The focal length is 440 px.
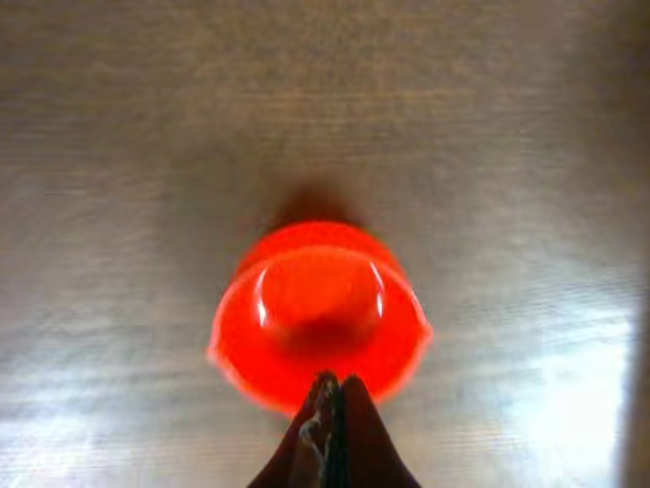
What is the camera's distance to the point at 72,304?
0.153m

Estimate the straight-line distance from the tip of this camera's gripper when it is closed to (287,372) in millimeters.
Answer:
55

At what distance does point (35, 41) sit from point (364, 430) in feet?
0.455

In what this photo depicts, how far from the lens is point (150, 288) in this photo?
0.496ft

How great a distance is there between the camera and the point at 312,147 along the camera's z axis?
138mm

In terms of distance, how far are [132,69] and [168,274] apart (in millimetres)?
64

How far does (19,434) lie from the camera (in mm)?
168

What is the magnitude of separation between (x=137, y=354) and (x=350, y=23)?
13.0 cm

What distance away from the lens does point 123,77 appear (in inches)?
5.21

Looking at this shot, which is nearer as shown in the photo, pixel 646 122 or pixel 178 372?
pixel 646 122

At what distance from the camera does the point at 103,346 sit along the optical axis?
0.157 metres

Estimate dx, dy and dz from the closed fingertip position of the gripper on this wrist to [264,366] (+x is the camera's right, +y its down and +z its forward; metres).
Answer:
(-0.023, 0.006, 0.050)

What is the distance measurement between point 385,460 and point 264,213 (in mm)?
97

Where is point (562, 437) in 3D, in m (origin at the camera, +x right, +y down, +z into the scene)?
(0.095, 0.077, 0.169)

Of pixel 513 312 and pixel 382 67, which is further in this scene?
pixel 513 312

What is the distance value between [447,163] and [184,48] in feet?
0.284

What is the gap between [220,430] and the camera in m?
0.168

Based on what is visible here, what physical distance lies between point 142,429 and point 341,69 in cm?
14.6

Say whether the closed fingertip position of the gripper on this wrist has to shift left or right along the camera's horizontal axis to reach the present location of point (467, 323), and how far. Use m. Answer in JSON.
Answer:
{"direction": "right", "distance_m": 0.047}

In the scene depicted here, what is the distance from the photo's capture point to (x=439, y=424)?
0.167 meters

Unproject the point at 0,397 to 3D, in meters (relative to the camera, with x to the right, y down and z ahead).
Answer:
(-0.117, 0.055, 0.163)

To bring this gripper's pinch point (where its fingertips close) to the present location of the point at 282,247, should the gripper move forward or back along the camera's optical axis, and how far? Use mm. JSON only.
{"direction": "forward", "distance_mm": 37}

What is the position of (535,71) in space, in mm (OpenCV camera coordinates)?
(65, -53, 131)

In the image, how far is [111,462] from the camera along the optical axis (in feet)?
0.563
